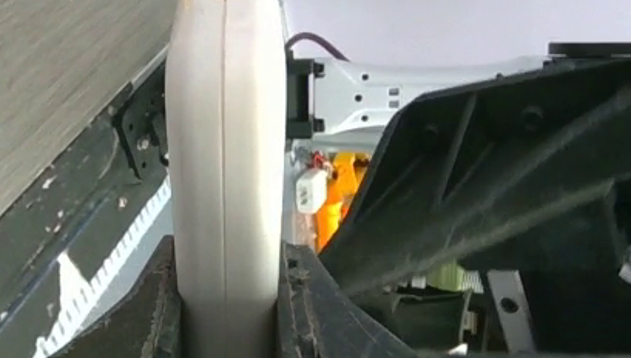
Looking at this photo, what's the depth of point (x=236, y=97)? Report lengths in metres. approximately 0.087 metres
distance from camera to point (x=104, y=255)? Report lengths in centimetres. approximately 54.4 centimetres
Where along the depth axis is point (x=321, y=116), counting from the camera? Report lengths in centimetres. approximately 56.4 centimetres
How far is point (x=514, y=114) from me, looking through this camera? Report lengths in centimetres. approximately 18.8 centimetres
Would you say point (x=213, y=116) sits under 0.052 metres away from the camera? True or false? false
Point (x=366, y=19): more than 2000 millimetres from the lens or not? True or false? false
